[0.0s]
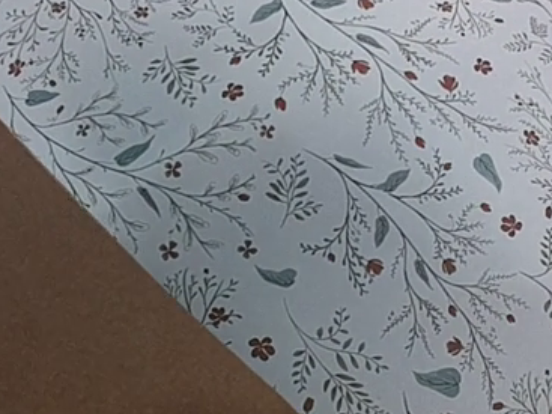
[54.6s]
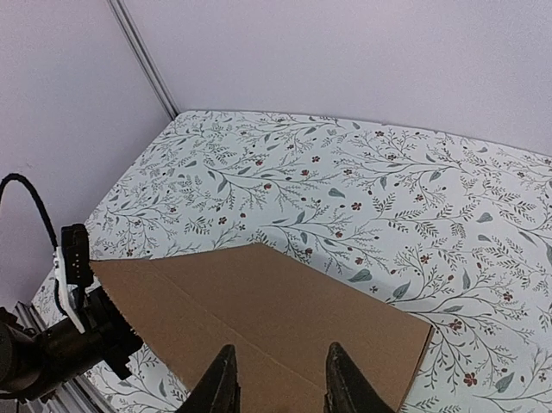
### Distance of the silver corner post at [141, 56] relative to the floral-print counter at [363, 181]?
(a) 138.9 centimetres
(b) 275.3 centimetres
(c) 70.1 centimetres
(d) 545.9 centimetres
c

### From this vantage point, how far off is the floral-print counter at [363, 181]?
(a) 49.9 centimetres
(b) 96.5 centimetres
a

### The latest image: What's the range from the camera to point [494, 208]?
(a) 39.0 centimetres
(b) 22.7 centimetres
a

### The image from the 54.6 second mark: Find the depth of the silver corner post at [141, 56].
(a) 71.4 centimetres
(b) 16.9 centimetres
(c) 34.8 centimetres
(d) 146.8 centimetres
a

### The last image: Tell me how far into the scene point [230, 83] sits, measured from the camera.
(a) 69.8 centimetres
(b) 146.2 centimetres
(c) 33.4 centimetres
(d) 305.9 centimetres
a

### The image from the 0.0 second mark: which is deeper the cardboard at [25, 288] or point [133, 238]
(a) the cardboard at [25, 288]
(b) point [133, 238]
b

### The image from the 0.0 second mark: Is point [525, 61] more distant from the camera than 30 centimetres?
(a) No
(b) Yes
b

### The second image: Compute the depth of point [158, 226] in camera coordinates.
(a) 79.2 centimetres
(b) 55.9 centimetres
b

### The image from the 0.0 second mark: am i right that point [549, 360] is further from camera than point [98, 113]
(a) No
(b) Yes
a

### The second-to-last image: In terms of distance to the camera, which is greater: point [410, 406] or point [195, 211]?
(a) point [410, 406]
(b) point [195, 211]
b

